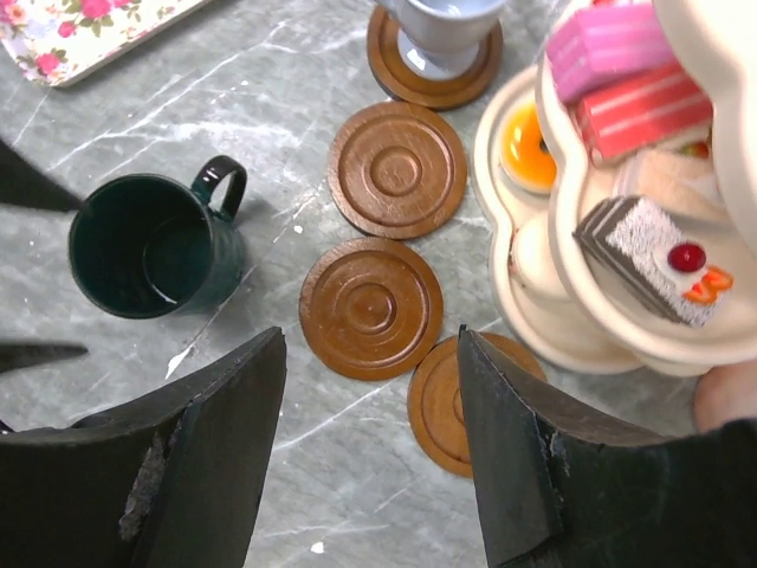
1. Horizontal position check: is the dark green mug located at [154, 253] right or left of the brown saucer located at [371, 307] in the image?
left
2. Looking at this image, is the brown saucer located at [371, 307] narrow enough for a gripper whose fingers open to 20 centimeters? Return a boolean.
True
